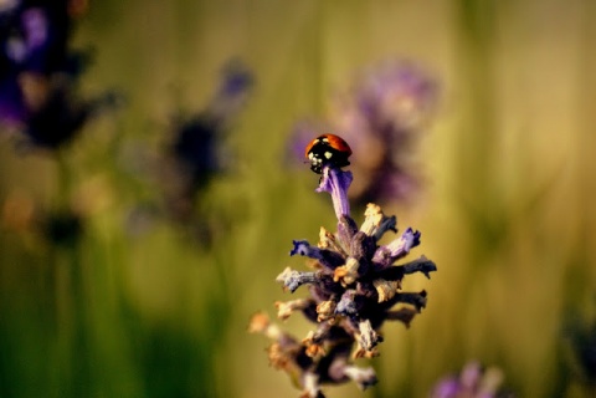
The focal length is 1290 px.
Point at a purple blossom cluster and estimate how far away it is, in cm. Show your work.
Location: (380, 128)
Endpoints: (360, 203), (400, 61)
Span in the image = √((400 - 360)² + (203 - 61)²) = 148 px
True span ≈ 2.7 cm
Depth = focal length · true span / span in the image = 1290 · 2.7 / 148 = 23.5 cm
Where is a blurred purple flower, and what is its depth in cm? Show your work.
Location: (201, 149)
Endpoints: (173, 218), (236, 62)
Span in the image = √((236 - 173)² + (218 - 62)²) = 168 px
True span ≈ 3.1 cm
Depth = focal length · true span / span in the image = 1290 · 3.1 / 168 = 23.8 cm
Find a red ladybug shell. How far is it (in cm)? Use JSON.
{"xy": [327, 152], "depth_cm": 14.3}
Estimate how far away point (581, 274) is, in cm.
22.9
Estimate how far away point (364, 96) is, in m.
0.240
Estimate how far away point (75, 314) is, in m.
0.201
